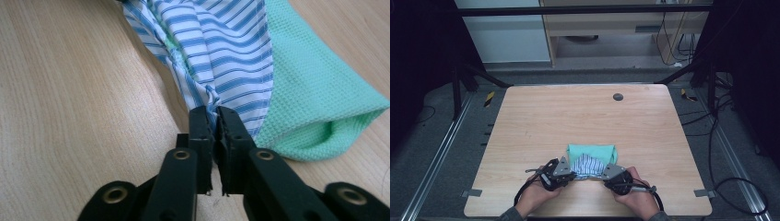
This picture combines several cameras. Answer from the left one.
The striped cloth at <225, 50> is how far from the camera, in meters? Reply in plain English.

In this image, the depth of the striped cloth at <225, 50> is roughly 0.120m.

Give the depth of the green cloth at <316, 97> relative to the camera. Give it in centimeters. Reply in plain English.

The estimated depth of the green cloth at <316, 97> from the camera is 14.3cm.

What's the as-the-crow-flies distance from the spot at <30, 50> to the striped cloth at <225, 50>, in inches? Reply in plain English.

Measured point to point, the spot at <30, 50> and the striped cloth at <225, 50> are 4.6in apart.

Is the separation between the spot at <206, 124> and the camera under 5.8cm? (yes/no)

no

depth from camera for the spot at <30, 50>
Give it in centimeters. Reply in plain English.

The depth of the spot at <30, 50> is 12.0cm.

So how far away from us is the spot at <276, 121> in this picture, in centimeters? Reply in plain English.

Looking through the camera, the spot at <276, 121> is about 10.9cm away.

